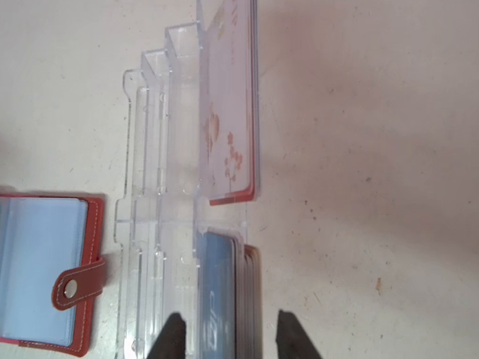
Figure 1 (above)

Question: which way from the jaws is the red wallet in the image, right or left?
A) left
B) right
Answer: A

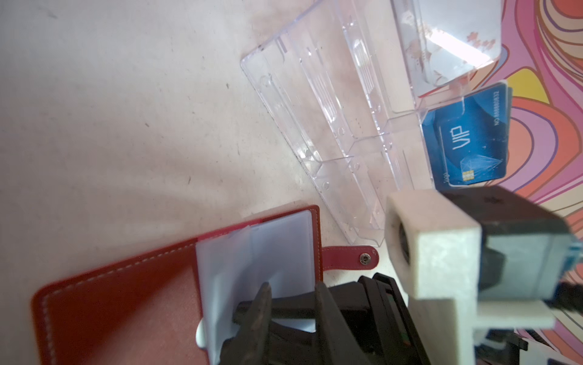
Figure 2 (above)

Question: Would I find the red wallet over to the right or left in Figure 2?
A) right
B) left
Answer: B

